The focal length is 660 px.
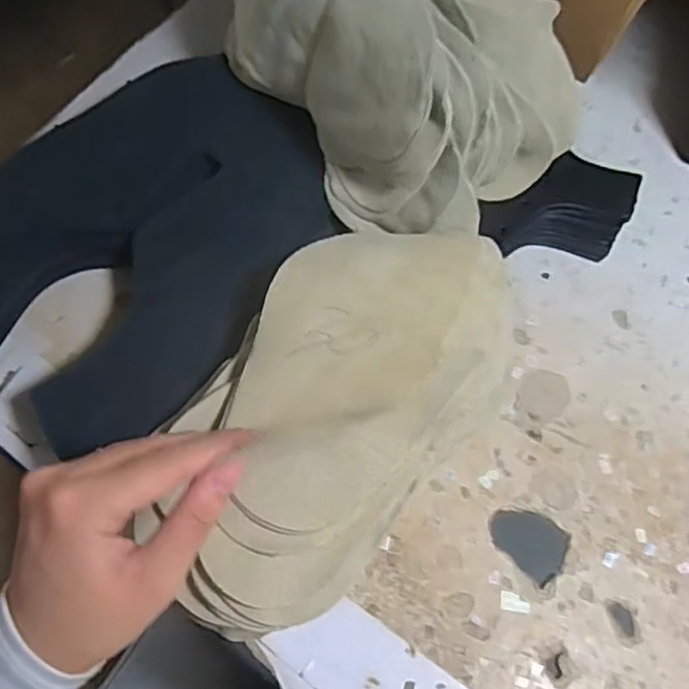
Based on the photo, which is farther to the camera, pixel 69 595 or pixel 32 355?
pixel 32 355

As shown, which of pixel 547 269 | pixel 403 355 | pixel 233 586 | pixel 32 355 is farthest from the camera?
pixel 547 269

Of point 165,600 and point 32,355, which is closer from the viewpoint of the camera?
point 165,600

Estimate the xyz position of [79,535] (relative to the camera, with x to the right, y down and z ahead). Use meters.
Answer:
(-0.096, 0.069, 0.223)

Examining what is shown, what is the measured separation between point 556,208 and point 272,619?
29.7 cm

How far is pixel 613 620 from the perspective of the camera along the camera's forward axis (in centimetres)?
34.9

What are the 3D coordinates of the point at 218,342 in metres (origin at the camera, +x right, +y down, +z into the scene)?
(-0.071, 0.000, 0.362)

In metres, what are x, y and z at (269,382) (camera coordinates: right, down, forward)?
(-0.038, 0.020, 0.322)

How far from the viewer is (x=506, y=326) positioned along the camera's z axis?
1.381 ft

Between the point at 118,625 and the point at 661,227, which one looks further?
the point at 661,227

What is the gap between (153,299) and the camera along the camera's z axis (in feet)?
1.239

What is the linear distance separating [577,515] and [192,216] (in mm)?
287

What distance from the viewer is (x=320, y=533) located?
0.986ft

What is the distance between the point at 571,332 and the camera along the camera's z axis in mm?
428

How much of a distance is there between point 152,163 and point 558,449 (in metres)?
0.303

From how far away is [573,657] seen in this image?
337 millimetres

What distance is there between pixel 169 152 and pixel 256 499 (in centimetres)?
24.4

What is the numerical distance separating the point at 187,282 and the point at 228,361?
0.211ft

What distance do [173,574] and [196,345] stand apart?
0.149m

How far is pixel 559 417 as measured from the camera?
399 mm

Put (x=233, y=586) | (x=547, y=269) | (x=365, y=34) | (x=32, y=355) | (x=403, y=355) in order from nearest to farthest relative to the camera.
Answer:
(x=233, y=586) < (x=403, y=355) < (x=365, y=34) < (x=32, y=355) < (x=547, y=269)

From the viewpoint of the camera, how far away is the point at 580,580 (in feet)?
1.173

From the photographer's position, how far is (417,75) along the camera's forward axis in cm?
34.1
